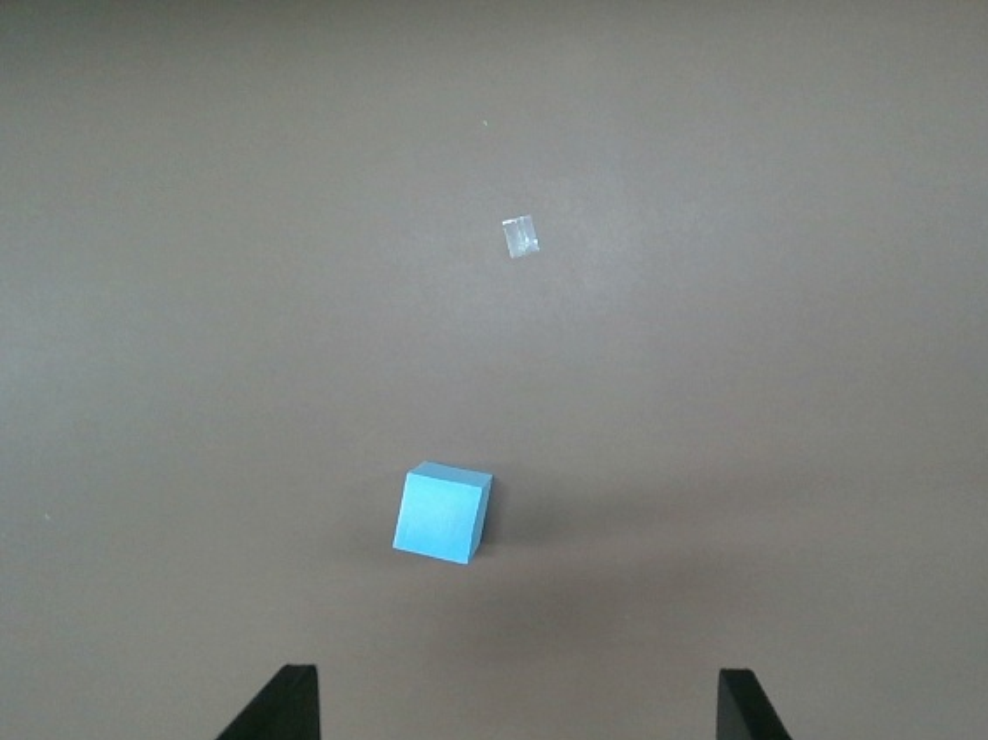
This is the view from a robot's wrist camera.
[request] open gripper how much for the blue block in centimeters? A rough figure will do.
[reply] 6 cm
[request] How far does the small pale scrap @ [521, 236] sit from the blue block @ [444, 505] in centimeters? A rough figure will do.
[reply] 22 cm
